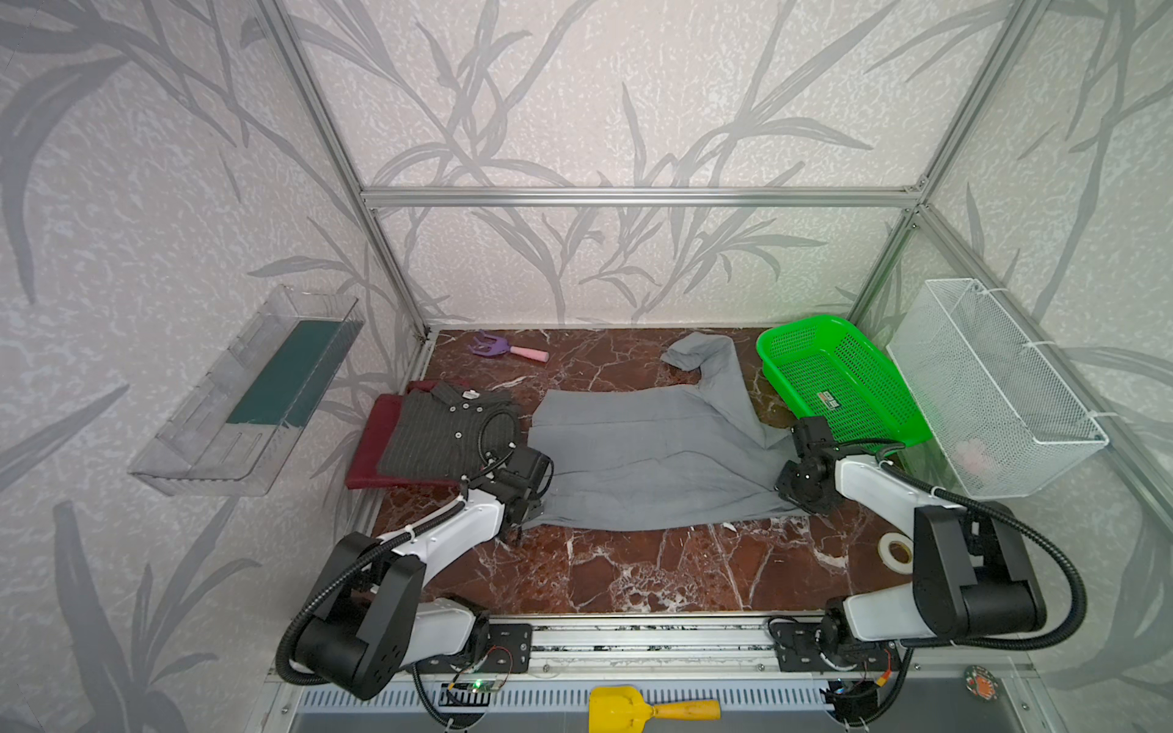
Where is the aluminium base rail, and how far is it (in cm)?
(654, 645), 77.2 cm
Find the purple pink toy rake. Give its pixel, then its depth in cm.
(501, 347), 120.5 cm
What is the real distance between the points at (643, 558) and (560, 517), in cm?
17.8
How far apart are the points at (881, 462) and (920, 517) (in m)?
0.14
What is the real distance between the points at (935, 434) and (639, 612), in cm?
61.5
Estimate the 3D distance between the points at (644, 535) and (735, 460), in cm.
25.5
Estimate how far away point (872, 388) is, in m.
1.08
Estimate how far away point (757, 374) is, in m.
1.15
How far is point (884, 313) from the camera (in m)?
1.15
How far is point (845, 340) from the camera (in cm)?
113.5
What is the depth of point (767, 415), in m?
1.07
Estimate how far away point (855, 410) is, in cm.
107.1
